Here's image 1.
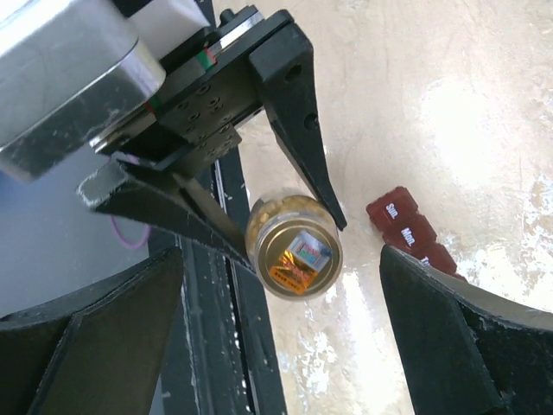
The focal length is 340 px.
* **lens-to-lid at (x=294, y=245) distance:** 14.9cm
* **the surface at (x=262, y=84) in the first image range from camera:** 12.2cm
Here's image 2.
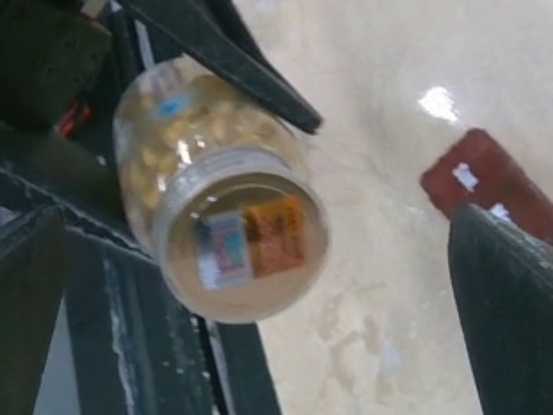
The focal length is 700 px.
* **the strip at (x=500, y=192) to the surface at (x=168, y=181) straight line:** 18.2cm
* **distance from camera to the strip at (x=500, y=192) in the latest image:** 30.8cm
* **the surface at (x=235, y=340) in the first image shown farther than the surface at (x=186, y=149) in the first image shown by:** 19.8cm
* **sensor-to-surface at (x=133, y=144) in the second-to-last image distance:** 14.3cm
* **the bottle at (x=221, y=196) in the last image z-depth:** 16.5cm
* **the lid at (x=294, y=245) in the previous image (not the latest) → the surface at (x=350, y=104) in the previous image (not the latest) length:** 24.9cm
